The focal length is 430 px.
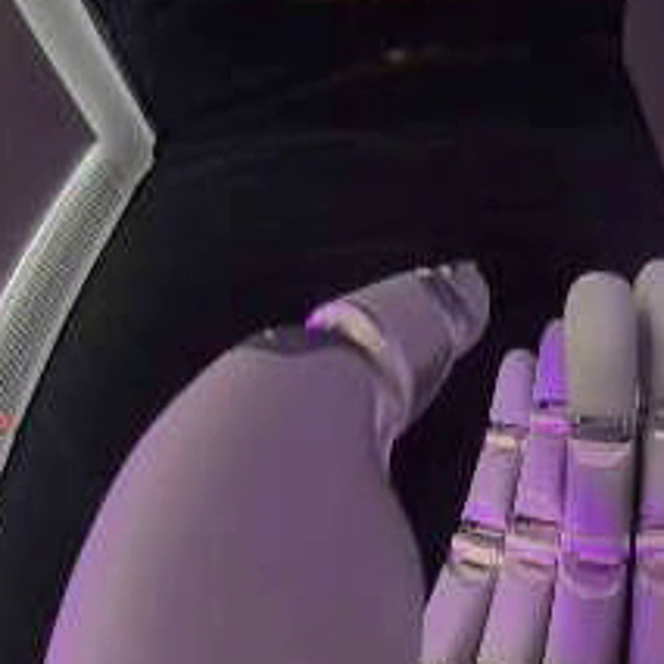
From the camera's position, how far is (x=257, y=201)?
3.934 feet

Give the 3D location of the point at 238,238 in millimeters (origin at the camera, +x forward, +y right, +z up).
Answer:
(1151, -256, 208)

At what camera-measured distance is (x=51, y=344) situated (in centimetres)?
143.7

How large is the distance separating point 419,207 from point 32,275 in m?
1.464

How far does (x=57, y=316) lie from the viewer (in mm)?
1474

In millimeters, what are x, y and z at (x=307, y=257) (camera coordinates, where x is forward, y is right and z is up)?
(979, -59, 138)

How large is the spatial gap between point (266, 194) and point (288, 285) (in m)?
0.333

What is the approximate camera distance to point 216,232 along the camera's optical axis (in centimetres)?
122.0

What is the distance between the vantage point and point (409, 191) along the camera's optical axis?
931 mm

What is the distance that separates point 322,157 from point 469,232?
51.3cm

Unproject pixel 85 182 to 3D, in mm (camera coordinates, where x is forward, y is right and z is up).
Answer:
(1651, -1051, 547)

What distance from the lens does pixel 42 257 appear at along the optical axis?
1494mm

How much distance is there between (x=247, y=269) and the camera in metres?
1.063

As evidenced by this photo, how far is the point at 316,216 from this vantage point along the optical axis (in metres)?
1.039

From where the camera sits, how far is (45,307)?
57.23 inches
